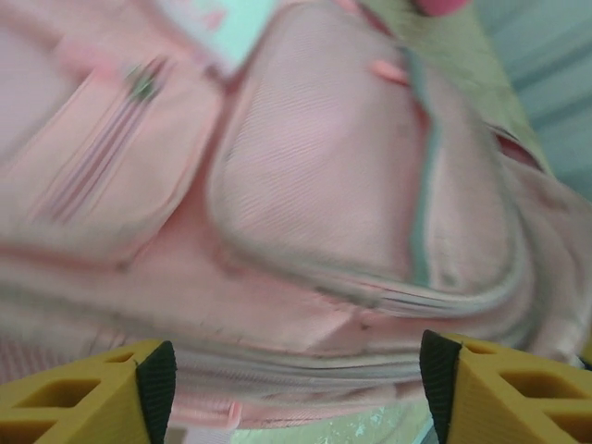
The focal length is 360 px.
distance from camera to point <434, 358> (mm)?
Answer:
86mm
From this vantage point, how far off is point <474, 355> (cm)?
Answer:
7.6cm
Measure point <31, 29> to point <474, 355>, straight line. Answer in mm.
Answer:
204mm
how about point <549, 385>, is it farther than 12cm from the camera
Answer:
No
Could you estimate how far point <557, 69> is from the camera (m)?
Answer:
0.568m
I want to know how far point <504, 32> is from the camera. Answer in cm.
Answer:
59.7cm
